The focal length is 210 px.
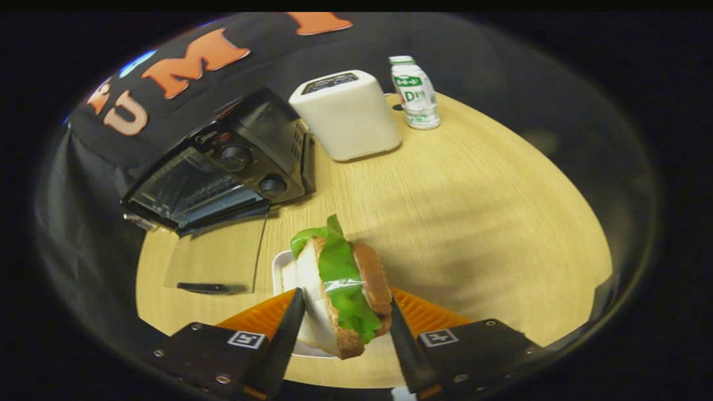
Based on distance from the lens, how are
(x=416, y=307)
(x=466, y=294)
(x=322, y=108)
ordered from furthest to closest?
(x=322, y=108) → (x=466, y=294) → (x=416, y=307)

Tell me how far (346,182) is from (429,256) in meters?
0.17

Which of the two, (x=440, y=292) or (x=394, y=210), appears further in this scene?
(x=394, y=210)

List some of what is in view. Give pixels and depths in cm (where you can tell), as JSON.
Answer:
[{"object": "dark handle", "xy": [211, 288], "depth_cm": 26.8}, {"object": "black toaster oven", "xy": [227, 166], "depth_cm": 20.3}, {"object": "round wooden table", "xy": [474, 224], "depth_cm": 21.2}, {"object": "white box-shaped appliance", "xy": [348, 114], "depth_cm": 26.3}, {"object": "small white plate", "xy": [277, 263]}, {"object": "small white bottle", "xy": [414, 94], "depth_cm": 29.7}]

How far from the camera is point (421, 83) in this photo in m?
0.28

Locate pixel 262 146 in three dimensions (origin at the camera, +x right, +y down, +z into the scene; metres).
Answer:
(-0.102, -0.071, 0.213)

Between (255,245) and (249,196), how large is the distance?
0.323 feet

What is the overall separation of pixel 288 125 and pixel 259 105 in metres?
0.08

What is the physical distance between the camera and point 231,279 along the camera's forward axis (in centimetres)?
27.4

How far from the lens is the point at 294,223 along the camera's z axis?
0.30m

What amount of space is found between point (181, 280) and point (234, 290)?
214 millimetres

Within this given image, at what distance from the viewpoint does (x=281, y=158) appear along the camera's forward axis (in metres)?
0.25

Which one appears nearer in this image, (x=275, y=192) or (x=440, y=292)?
(x=440, y=292)

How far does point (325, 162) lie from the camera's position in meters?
0.36

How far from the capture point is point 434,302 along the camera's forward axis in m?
0.18

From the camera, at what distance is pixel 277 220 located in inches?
12.44

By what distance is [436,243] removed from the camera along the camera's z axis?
21.4cm

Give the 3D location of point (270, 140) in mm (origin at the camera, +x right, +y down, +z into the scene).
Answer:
(-103, -86, 235)
